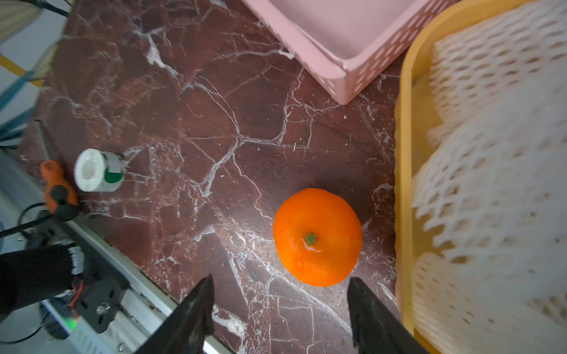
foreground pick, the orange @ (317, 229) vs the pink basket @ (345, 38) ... The orange.
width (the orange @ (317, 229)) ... 2.8 inches.
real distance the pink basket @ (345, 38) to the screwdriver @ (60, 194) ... 16.5 inches.
